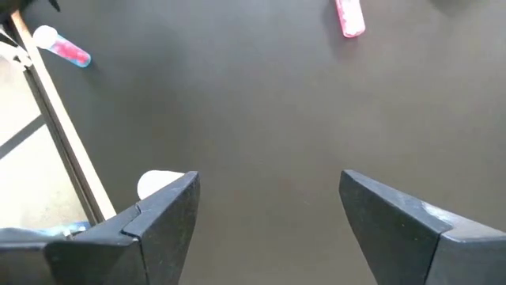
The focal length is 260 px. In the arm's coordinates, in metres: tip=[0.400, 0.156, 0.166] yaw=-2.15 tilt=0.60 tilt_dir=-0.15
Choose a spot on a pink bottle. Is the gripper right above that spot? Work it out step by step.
Pink bottle: pixel (356, 27)
Going straight down, the gripper lands at: (307, 188)
Offset right in the image ≈ 0.058 m
Offset up in the image ≈ 0.171 m
Image right, in the arm's axes = (cos(yaw), sin(yaw)) = (cos(-2.15), sin(-2.15)) = (-0.547, -0.837)
Image up, in the arm's axes = (-sin(yaw), cos(yaw)) = (0.837, -0.547)
Move = offset right · image right + offset up · image up = 0.058 · (-0.547, -0.837) + 0.171 · (0.837, -0.547) = (0.111, -0.142) m
Target = tip + move = (0.400, 0.156) + (0.111, -0.142) = (0.511, 0.014) m
Distance to move = √(0.111² + (-0.142)²) = 0.180 m
Lined up (within 0.02 m)? 0.180 ≥ 0.02, so no
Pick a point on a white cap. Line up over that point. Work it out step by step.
White cap: pixel (46, 34)
Going straight down, the gripper lands at: (307, 188)
Offset right in the image ≈ -0.295 m
Offset up in the image ≈ 0.180 m
Image right, in the arm's axes = (cos(yaw), sin(yaw)) = (cos(-2.15), sin(-2.15)) = (-0.547, -0.837)
Image up, in the arm's axes = (-sin(yaw), cos(yaw)) = (0.837, -0.547)
Move = offset right · image right + offset up · image up = -0.295 · (-0.547, -0.837) + 0.180 · (0.837, -0.547) = (0.312, 0.148) m
Target = tip + move = (0.400, 0.156) + (0.312, 0.148) = (0.712, 0.304) m
Distance to move = √(0.312² + 0.148²) = 0.345 m
Lined up before moving (within 0.02 m)? 0.345 ≥ 0.02, so no
